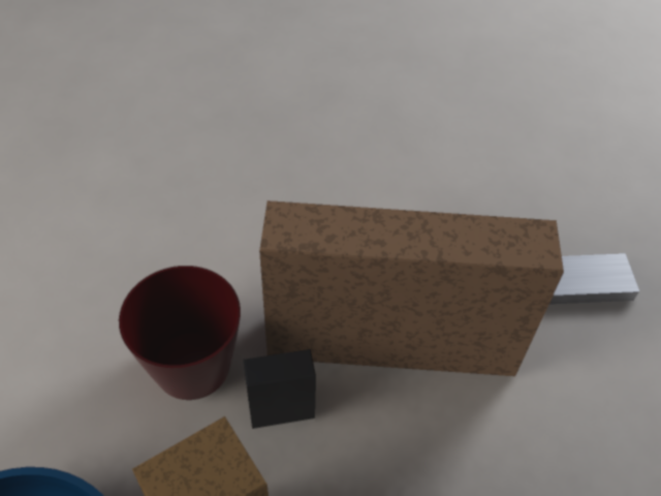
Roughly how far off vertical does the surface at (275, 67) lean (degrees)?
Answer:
approximately 90 deg
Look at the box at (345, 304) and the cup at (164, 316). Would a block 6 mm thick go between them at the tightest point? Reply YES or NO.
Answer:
YES
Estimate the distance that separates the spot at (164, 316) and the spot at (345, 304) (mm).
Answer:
approximately 112 mm
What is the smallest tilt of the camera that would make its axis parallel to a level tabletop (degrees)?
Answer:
approximately 53 deg
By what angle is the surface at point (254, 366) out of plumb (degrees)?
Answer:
approximately 90 deg
